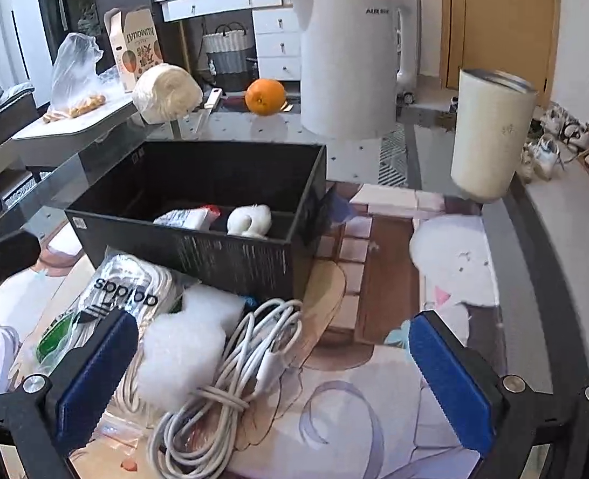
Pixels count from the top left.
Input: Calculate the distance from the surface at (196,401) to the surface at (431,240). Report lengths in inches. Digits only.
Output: 8.9
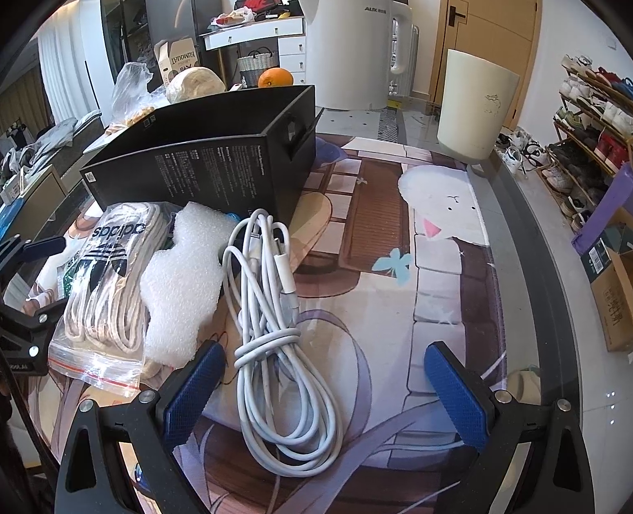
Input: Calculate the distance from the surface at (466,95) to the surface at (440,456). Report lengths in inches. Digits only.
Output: 11.6
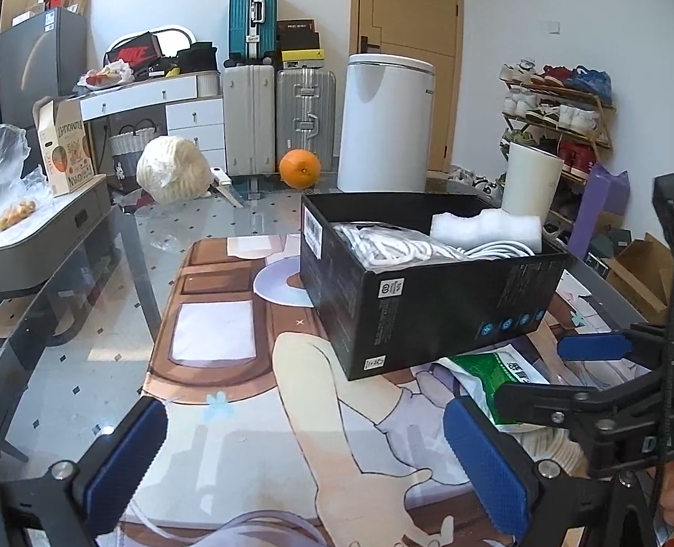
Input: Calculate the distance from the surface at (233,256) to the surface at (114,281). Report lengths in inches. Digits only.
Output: 4.8
